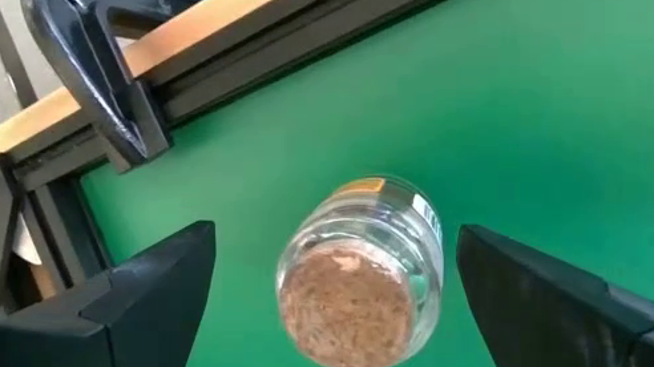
What side-to-side motion aligns the claw with the pinkish-brown lid at 362,289, in centimetres? Use signs: + is right.
Answer:
+0.5
How far ahead, along the approach direction, is the black clamp at 97,65 from the gripper fingers, in centimetres?
Answer:
5.3
Depth to the pinkish-brown lid at 362,289, please. Measure in centimetres.
Answer:
9.1
Estimate the vertical offset, in the gripper's frame, from the end-effector axis to the black clamp at 97,65. Measure in centimetres. Count down as positive.
Answer:
-3.9
By how much, and which way, is the black clamp at 97,65 off to the side of the gripper, in centimetres? Use signs: + is right.
Answer:
-7.6
